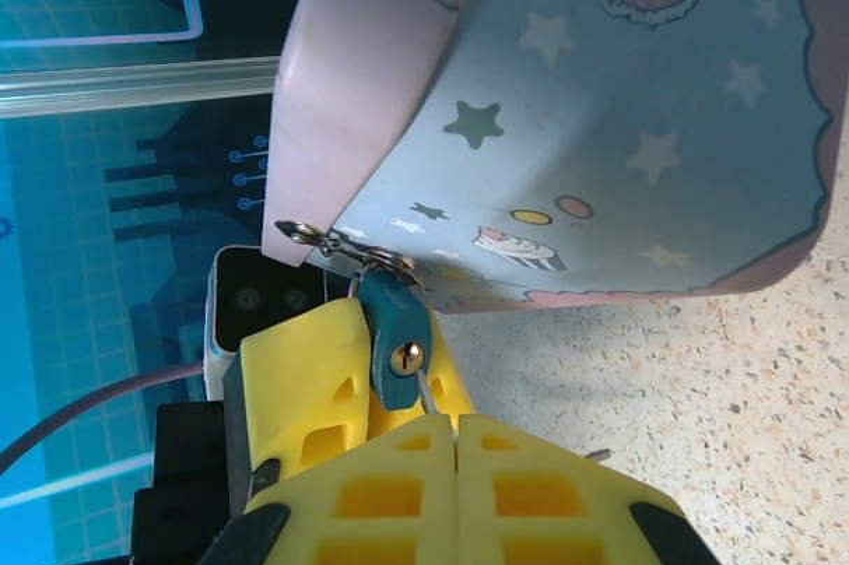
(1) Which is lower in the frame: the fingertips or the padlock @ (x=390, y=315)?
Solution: the fingertips
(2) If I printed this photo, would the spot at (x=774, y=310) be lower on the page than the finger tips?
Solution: no
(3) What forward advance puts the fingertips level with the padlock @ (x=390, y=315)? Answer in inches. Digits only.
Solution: 1.2
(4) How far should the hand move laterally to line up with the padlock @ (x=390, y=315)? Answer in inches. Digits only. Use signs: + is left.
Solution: 0.6
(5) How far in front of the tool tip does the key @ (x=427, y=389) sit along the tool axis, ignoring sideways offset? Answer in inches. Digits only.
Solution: 1.1
